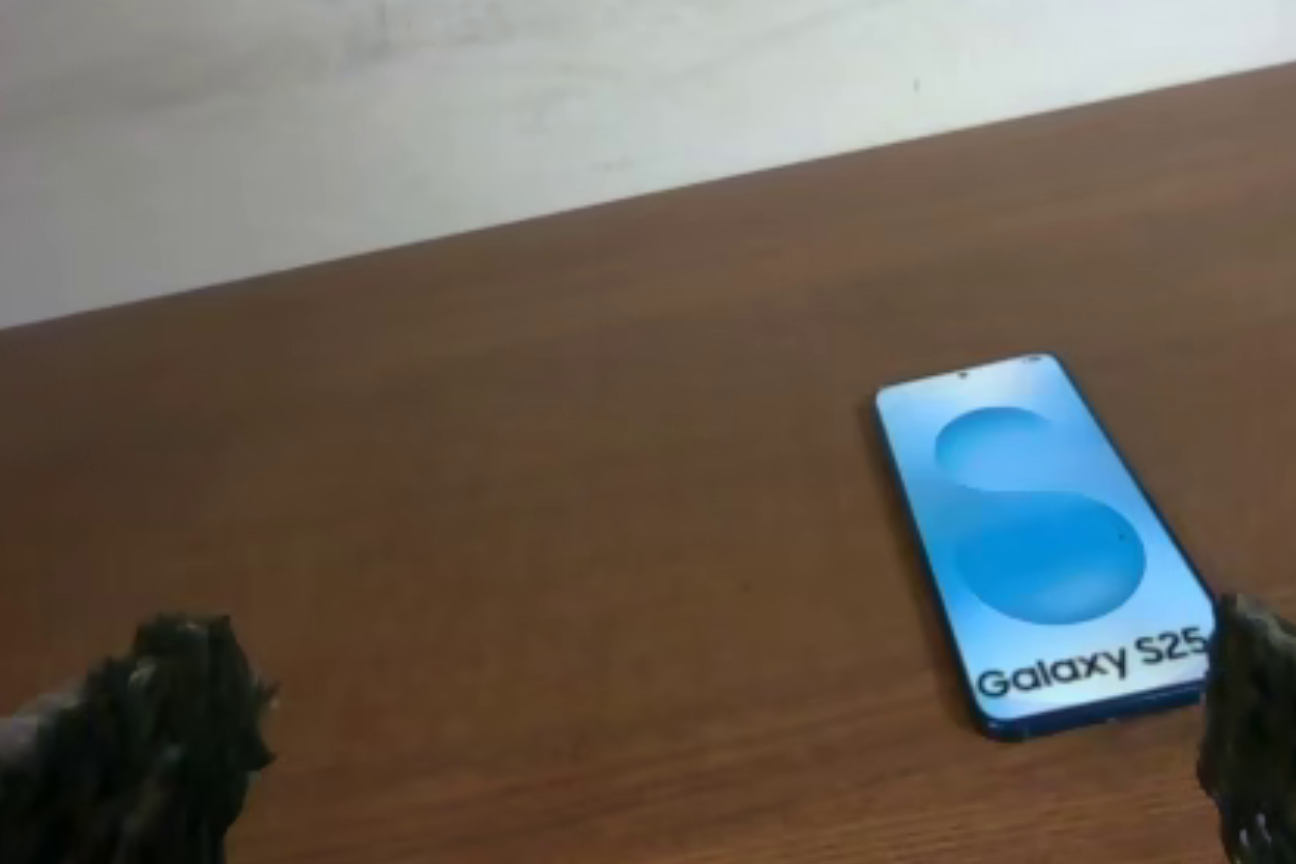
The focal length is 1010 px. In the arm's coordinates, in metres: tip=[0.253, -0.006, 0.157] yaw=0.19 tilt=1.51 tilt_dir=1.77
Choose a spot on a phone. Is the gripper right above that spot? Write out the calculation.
Phone: pixel (1067, 585)
Spot straight below the gripper: below the picture
Offset right in the picture: about 0.072 m
Offset up in the picture: about 0.155 m
Picture right, in the arm's axes = (cos(yaw), sin(yaw)) = (cos(0.19), sin(0.19)) = (0.982, 0.189)
Picture up, in the arm's axes = (-sin(yaw), cos(yaw)) = (-0.189, 0.982)
Move = offset right * picture right + offset up * picture up = 0.072 * (0.982, 0.189) + 0.155 * (-0.189, 0.982) = (0.041, 0.166) m
New position = tip + move = (0.253, -0.006) + (0.041, 0.166) = (0.294, 0.160) m
Length of the move = sqrt(0.041^2 + 0.166^2) = 0.171 m
Lined up (within 0.02 m)? 0.171 >= 0.02, so no
